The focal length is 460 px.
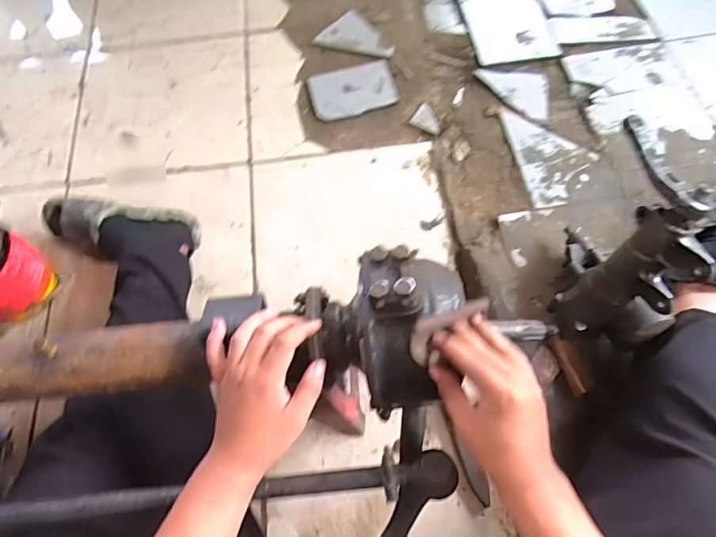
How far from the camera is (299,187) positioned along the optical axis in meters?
0.990

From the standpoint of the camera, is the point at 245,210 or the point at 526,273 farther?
the point at 245,210

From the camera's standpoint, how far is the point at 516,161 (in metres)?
0.979

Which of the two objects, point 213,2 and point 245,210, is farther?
point 213,2

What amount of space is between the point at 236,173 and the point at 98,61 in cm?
49.8

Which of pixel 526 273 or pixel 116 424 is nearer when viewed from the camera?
pixel 116 424

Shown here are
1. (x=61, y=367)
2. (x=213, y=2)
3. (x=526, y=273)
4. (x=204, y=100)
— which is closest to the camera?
(x=61, y=367)

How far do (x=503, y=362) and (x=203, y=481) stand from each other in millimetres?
302

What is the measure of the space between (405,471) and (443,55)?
38.40 inches

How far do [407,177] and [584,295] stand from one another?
42.2 centimetres

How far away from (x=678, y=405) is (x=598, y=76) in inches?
30.41

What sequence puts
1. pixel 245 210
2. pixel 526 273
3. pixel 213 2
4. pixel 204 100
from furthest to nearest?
pixel 213 2 > pixel 204 100 > pixel 245 210 > pixel 526 273

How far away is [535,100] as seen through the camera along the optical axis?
1025 mm

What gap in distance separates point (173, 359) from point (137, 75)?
87.0cm

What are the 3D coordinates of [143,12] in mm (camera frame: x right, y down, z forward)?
(-549, -657, 1190)

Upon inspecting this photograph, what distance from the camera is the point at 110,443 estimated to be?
55.6 cm

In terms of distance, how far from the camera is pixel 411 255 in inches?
18.84

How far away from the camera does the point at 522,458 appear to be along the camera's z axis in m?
0.404

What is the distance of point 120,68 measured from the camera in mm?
1117

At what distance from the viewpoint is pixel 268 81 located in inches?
43.04

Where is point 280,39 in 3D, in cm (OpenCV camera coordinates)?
(-19.0, -56.5, 114.4)

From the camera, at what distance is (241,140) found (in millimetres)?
1035

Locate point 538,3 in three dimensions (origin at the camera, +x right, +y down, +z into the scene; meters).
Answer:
(0.446, -0.655, 1.149)
